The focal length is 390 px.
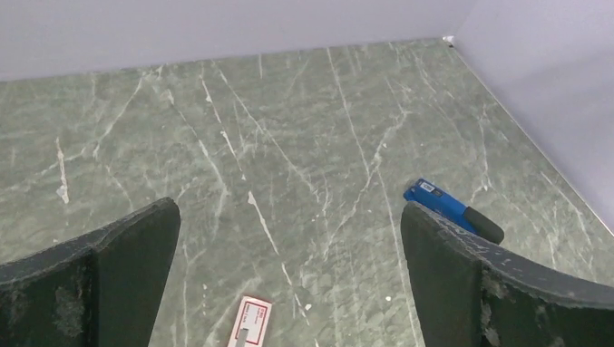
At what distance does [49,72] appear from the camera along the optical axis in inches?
22.65

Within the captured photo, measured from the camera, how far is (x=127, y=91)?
0.597m

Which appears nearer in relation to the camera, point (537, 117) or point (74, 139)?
point (74, 139)

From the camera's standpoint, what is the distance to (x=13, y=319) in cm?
6.5

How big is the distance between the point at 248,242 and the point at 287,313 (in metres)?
0.101

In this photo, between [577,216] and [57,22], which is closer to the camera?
[57,22]

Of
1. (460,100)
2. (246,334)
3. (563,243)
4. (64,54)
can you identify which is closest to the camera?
(246,334)

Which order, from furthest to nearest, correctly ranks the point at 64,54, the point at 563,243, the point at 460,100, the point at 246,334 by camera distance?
the point at 460,100 > the point at 563,243 > the point at 64,54 > the point at 246,334

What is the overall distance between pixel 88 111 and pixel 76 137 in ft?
0.156

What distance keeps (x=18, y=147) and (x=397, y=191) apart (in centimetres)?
54.3

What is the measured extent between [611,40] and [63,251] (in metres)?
0.884

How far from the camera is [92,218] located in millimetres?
479

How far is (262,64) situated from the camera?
71.3 centimetres

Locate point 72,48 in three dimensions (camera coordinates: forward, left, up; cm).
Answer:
(56.0, 34.4, 18.3)

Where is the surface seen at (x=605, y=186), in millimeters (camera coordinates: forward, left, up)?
(756, -577, -24)

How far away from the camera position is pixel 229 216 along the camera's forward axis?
0.530 meters

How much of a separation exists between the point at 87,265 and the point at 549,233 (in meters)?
0.752

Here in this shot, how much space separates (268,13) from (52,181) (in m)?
0.423

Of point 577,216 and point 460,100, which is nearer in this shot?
point 577,216

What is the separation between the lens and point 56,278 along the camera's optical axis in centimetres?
7.7

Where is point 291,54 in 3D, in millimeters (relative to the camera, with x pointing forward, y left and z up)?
(750, 30, 230)

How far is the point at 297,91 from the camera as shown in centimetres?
69.7

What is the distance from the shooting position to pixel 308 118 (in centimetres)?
67.1
